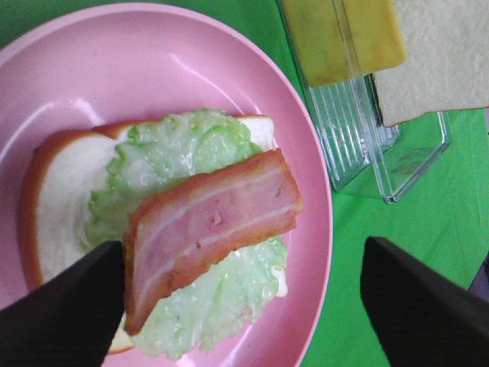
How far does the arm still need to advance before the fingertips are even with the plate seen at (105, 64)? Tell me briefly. The plate is 71 mm ahead.
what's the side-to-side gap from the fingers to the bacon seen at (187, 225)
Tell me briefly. Roughly 23 mm to the left for the bacon.
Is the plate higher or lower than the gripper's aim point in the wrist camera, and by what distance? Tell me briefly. Looks like 55 mm up.
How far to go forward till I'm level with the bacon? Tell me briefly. 42 mm along the approach axis.
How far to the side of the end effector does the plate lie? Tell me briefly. About 59 mm to the left.
